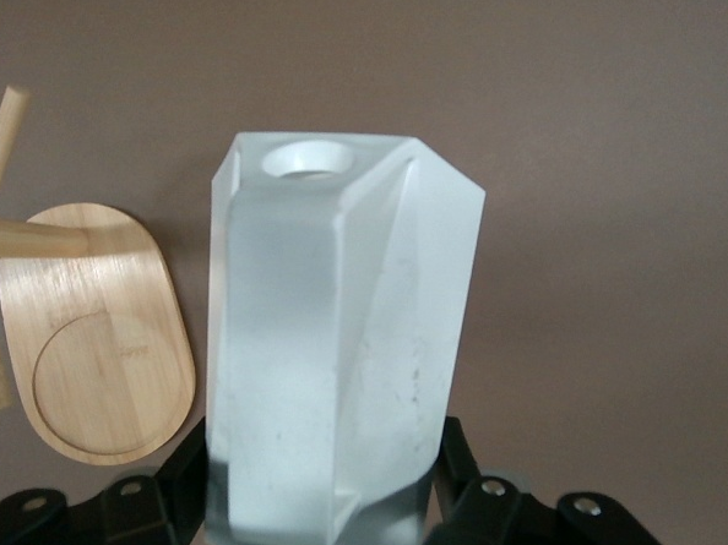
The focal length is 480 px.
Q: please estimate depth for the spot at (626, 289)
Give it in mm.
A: 465 mm
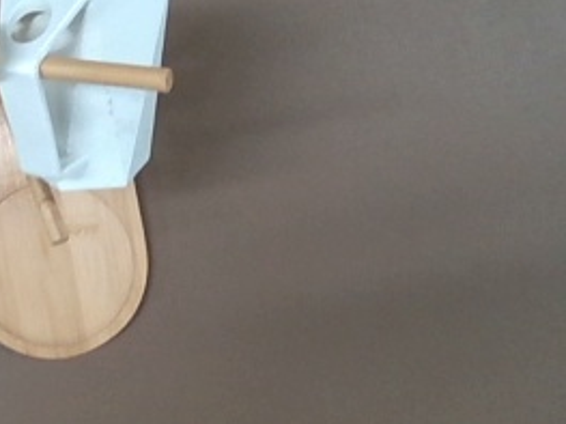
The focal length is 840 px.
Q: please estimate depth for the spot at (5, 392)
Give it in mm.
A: 594 mm
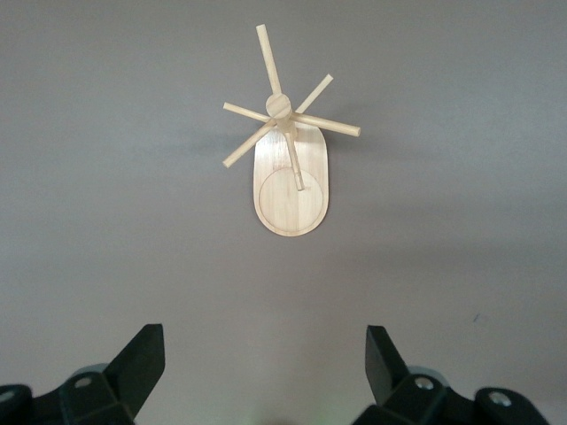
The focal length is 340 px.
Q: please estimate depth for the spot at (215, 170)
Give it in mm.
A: 646 mm
